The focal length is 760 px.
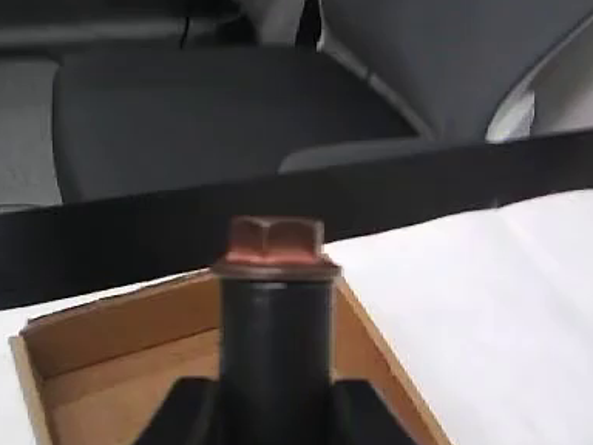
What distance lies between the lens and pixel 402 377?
1.119 feet

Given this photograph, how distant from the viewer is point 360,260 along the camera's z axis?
44.5 cm

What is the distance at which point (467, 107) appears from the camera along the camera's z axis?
2.794 feet

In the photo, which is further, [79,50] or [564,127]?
[79,50]

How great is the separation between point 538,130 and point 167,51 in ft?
1.693

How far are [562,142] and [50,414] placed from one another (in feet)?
1.341

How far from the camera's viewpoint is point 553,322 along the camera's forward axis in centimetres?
43.9

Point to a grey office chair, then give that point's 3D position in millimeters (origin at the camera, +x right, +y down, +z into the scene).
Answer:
(233, 110), at (-83, -148, 1005)

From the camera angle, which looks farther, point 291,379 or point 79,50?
point 79,50

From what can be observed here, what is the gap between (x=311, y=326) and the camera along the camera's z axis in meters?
0.110

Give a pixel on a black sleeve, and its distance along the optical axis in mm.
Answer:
(274, 359), 108 mm

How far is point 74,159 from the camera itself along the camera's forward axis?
0.902 m

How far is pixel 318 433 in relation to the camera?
0.363 feet

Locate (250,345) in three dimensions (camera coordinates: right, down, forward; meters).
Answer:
(-0.007, 0.018, 0.109)

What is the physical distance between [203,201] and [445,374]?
0.173 metres

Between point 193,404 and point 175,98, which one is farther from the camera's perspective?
point 175,98

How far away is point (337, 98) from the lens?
107.9cm

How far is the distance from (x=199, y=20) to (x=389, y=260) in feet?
5.153

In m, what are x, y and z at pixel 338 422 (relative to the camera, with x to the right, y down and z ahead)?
(0.006, 0.027, 0.103)
